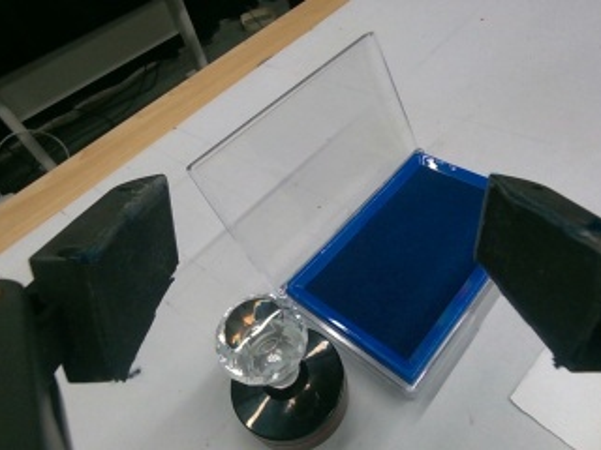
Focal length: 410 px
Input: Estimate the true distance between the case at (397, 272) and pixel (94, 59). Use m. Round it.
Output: 1.72 metres
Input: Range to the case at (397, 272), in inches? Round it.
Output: 9 inches
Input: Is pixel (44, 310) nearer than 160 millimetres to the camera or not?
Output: yep
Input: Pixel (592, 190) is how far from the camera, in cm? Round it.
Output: 24 centimetres
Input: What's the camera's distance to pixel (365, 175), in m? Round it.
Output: 0.28 metres
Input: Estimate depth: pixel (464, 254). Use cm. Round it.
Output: 22 centimetres
